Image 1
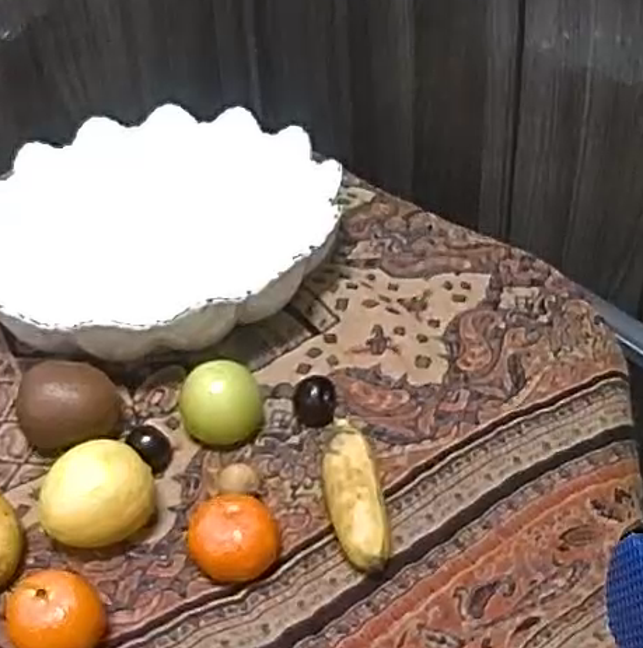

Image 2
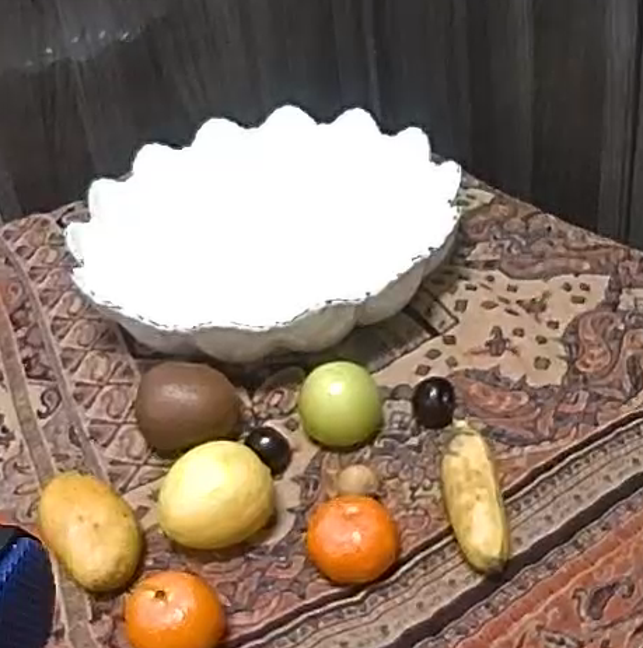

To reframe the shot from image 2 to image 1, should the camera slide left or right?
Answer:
right
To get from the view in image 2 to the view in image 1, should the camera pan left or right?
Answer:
right
